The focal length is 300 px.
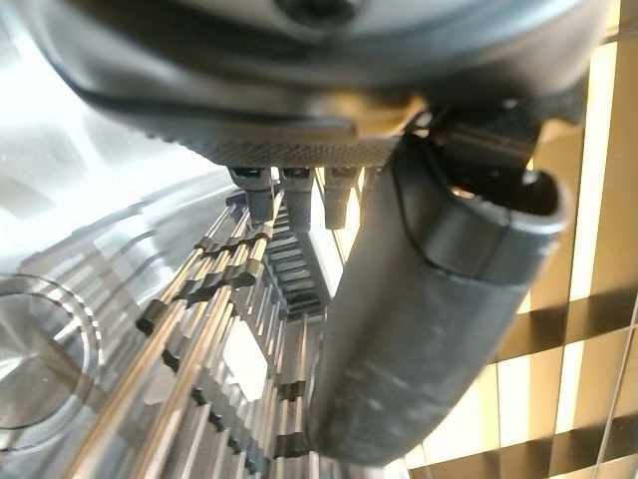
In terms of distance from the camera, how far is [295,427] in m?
0.317

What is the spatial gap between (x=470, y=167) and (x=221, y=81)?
0.047m

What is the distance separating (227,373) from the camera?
0.265 m

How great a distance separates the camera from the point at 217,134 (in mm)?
60

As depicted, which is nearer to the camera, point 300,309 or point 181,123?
point 181,123

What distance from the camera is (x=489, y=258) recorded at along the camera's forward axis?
0.152 ft

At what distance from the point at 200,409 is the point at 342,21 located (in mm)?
255

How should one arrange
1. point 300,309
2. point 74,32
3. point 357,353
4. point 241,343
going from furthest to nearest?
1. point 300,309
2. point 241,343
3. point 357,353
4. point 74,32

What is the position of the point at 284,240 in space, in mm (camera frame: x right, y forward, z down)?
(-71, 433, -16)

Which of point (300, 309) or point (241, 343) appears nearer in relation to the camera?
point (241, 343)

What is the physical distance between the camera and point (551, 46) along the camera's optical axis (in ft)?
0.149

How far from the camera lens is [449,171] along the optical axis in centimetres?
6.1

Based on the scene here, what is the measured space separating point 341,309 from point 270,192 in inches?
3.49

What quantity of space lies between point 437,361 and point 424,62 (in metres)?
0.051

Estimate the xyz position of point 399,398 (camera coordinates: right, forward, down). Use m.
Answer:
(0.013, 0.063, 0.030)

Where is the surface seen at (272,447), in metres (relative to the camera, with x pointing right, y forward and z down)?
(-0.060, 0.295, 0.188)

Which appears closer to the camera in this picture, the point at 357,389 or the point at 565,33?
the point at 565,33

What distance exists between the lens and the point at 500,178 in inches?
2.38

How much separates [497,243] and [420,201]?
13 millimetres

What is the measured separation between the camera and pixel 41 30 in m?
0.043

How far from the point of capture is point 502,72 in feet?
0.156

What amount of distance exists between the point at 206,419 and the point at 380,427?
21.0 centimetres

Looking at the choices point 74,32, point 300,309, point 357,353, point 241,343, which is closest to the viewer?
point 74,32
